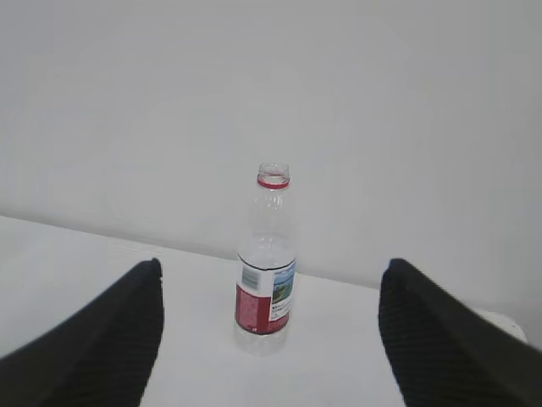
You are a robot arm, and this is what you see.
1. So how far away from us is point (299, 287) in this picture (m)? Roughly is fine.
roughly 0.57 m
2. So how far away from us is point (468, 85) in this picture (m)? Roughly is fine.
roughly 0.47 m
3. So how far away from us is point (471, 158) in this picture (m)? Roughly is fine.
roughly 0.50 m
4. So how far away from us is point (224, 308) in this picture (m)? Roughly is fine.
roughly 0.53 m
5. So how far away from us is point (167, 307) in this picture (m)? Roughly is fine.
roughly 0.52 m
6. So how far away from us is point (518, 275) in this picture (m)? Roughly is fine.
roughly 0.56 m
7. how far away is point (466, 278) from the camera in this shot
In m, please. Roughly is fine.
roughly 0.57 m
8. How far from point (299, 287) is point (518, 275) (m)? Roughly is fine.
roughly 0.29 m
